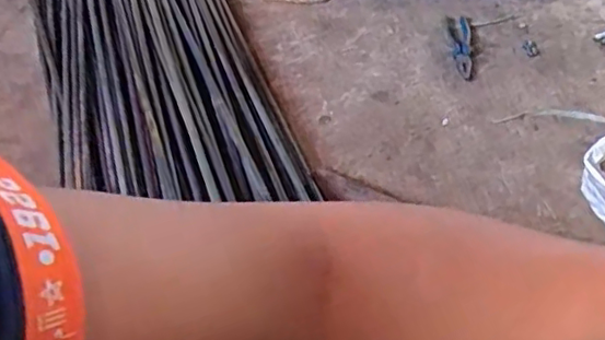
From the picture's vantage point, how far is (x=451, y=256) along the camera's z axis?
30.5cm

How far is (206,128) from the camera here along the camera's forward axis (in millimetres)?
984

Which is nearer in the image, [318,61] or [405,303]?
[405,303]

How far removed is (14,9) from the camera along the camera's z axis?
1.330 m

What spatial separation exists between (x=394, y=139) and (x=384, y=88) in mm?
124

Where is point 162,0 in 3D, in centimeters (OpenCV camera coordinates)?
(-26.0, -32.4, 119.9)

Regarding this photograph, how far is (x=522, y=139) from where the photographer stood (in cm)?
100.8

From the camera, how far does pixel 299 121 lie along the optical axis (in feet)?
3.566

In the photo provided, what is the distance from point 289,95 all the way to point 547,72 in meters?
0.482

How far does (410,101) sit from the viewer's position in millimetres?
1083

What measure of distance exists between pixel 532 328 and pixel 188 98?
78.1 centimetres

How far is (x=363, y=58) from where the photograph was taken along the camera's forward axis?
3.806ft

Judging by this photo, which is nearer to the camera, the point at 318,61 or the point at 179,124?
the point at 179,124

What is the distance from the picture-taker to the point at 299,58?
1.171 meters

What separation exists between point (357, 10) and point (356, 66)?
158mm

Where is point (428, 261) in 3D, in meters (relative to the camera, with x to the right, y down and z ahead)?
(0.063, 0.045, 0.304)

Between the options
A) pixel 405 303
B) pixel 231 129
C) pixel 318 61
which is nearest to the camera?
pixel 405 303

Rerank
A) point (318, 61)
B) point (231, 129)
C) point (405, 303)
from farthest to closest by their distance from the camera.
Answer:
1. point (318, 61)
2. point (231, 129)
3. point (405, 303)

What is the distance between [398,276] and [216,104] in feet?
2.351

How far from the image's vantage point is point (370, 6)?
124.7cm

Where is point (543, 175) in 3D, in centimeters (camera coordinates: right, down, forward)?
(39.2, 0.9, 96.4)

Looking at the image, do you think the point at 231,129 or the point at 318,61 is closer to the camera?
the point at 231,129

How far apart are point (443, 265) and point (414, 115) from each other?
77.7cm
